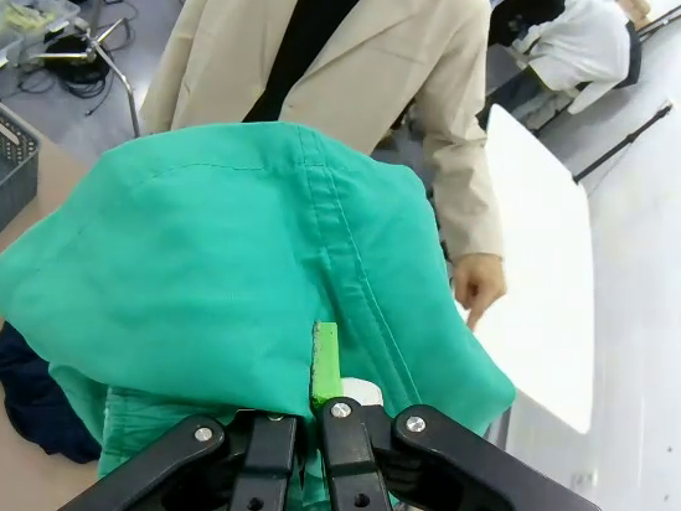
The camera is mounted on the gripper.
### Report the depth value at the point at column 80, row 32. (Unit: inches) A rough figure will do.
76 inches

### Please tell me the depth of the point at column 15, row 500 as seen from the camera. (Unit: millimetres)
444 millimetres

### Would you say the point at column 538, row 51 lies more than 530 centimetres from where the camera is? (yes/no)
no

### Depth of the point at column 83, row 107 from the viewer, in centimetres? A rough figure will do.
180 centimetres

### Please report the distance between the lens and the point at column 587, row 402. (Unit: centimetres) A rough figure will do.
114 centimetres

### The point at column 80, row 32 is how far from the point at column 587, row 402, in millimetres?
2779 millimetres

